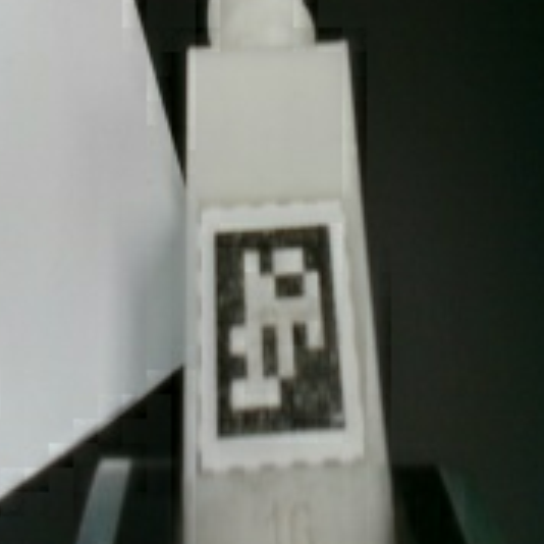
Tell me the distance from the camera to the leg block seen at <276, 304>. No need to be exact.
Its depth is about 7 cm.
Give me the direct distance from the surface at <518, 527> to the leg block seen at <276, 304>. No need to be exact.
Roughly 6 cm in a straight line.
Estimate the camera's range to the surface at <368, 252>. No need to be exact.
Looks like 11 cm.
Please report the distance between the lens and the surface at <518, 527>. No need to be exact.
It's about 10 cm away.
